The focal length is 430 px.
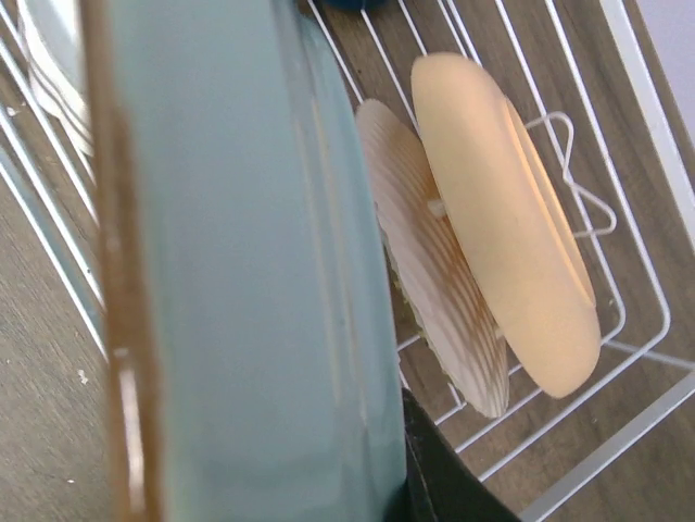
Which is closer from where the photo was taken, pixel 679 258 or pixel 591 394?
pixel 591 394

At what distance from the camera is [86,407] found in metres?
0.250

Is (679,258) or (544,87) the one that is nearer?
(544,87)

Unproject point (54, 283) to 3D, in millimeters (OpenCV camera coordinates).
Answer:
(-170, 13, 246)

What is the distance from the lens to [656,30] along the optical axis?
1.280ft

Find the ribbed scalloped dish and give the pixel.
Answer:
(433, 294)

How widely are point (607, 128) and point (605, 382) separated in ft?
0.743

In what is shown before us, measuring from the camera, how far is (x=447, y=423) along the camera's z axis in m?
0.323

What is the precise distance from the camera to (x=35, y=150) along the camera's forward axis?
244 millimetres

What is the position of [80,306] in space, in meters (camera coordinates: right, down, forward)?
(-0.158, 0.027, 0.250)

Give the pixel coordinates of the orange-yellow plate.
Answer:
(512, 218)

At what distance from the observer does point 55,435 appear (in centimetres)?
24.5

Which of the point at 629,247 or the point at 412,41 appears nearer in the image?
the point at 412,41

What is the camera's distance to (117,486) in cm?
25.5

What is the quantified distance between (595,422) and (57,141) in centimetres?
46.0

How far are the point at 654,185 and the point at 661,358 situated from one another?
161 millimetres

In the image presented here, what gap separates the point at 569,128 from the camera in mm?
358

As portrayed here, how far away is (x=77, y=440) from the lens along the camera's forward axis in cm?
24.9

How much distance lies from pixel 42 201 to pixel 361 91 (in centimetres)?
21.6
